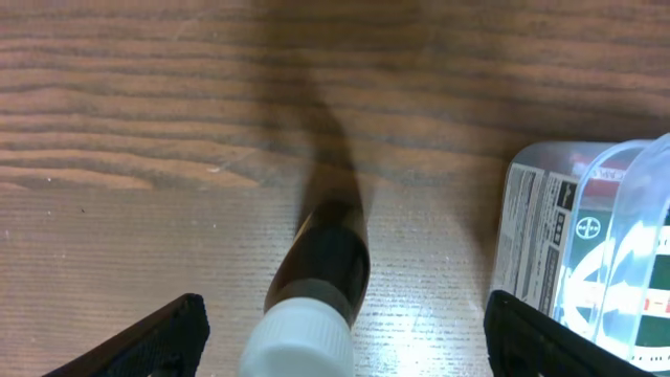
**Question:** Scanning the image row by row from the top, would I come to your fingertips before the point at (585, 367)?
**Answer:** Yes.

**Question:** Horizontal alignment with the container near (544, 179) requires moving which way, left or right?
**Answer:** Right.

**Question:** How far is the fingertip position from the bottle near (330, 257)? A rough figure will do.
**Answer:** 0.03 m.

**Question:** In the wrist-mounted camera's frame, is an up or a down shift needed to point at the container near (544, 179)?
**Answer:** Up.

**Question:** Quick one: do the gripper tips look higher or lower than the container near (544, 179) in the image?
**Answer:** Lower.

